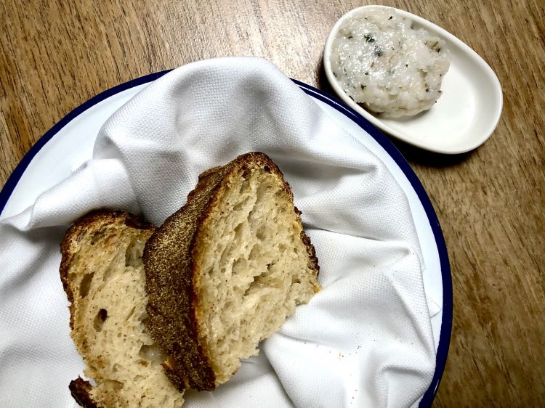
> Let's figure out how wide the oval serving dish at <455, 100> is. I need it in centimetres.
6.5
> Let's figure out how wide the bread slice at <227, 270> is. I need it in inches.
3.1
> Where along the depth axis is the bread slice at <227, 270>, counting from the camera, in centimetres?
31.4
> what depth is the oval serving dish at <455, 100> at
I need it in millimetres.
401
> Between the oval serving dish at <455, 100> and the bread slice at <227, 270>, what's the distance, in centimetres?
18.1
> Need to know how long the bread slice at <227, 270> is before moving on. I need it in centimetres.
11.3
